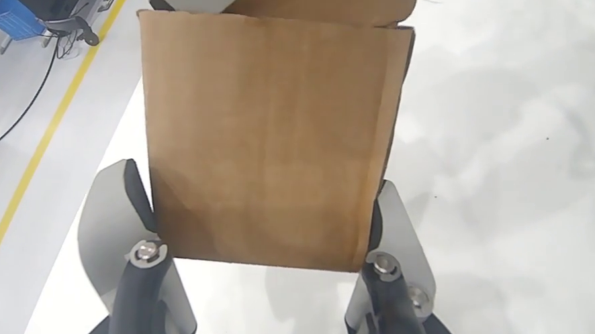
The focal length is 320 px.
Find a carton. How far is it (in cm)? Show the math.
Location: (271, 141)
Endpoints: (144, 94), (395, 114)
Apparent span = sqrt((395 - 144)^2 + (114 - 94)^2) = 252 px
Real span ≈ 8.0 cm
Distance from the camera = focal length * real span / apparent span = 320 * 8.0 / 252 = 10.2 cm
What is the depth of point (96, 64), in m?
1.769
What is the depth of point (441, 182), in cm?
20.0
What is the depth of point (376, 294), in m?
0.083
